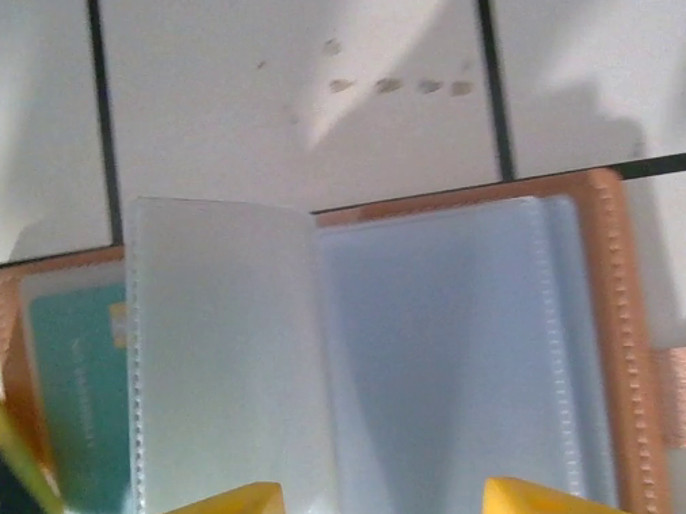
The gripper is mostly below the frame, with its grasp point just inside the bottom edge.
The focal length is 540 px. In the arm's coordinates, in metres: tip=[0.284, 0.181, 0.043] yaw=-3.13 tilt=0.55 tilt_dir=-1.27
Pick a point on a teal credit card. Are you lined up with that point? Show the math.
Teal credit card: pixel (76, 327)
Spot straight below the gripper: (404, 467)
Error right in the image: about -0.080 m
Error up in the image: about 0.034 m
Image right, in the arm's axes = (cos(yaw), sin(yaw)) = (cos(-3.13), sin(-3.13)) = (-1.000, -0.012)
Image up, in the arm's axes = (-sin(yaw), cos(yaw)) = (0.012, -1.000)
Move = error right * image right + error up * image up = -0.080 * (-1.000, -0.012) + 0.034 * (0.012, -1.000) = (0.080, -0.033) m
Goal = tip + move = (0.284, 0.181) + (0.080, -0.033) = (0.364, 0.148) m
Length of the move = sqrt(0.080^2 + (-0.033)^2) = 0.087 m
Lined up (within 0.02 m)? 0.087 >= 0.02, so no
